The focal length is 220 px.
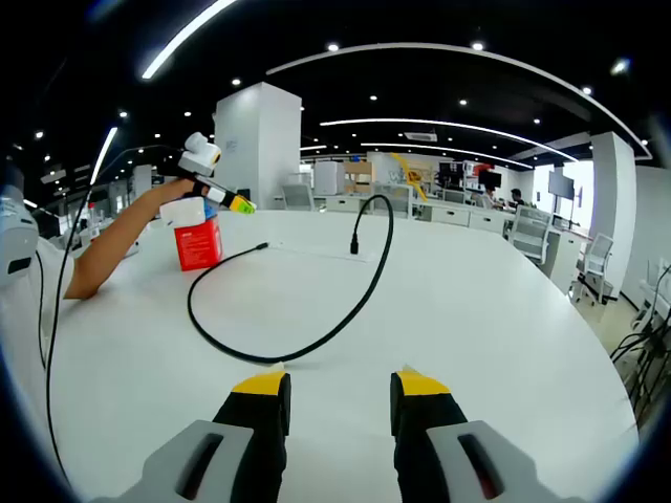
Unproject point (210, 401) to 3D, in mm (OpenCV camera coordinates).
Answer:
(-103, 112, 133)

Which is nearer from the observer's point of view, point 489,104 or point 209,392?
point 209,392

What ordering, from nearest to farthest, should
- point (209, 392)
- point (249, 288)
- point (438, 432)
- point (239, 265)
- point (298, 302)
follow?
1. point (438, 432)
2. point (209, 392)
3. point (298, 302)
4. point (249, 288)
5. point (239, 265)

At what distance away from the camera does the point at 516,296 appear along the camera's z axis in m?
0.29

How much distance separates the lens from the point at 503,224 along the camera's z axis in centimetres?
180.1

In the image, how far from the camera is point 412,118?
157.97 inches

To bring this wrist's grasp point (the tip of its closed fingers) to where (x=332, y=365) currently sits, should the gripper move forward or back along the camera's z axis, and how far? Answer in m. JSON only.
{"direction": "forward", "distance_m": 0.060}

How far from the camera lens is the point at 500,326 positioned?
8.74 inches

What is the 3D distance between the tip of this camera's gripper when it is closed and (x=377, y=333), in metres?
0.11

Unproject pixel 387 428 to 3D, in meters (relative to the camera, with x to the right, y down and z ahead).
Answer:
(0.036, 0.117, 0.124)

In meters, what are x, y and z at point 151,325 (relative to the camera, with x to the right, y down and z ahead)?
(-0.247, 0.081, 0.209)

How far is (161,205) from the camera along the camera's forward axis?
30.9 centimetres

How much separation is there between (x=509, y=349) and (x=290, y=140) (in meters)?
3.56

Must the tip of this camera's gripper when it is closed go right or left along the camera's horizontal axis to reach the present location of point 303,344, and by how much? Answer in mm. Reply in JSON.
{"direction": "left", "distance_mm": 46}

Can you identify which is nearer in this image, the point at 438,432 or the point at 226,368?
the point at 438,432

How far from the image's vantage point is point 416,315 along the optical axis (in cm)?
25.9

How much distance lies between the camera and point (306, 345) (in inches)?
8.34

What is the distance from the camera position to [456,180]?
3947 mm

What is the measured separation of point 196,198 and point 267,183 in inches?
107.77

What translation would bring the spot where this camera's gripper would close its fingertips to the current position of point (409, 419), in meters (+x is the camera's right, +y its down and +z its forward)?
(0.015, 0.001, -0.064)

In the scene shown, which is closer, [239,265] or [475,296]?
[475,296]

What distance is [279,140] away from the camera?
9.179 ft

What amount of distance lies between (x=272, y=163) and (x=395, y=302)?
3045mm

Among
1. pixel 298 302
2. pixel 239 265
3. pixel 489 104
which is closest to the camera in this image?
pixel 298 302

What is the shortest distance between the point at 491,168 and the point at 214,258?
24.542ft

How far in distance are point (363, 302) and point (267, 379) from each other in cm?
12.7

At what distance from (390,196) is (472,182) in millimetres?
4180
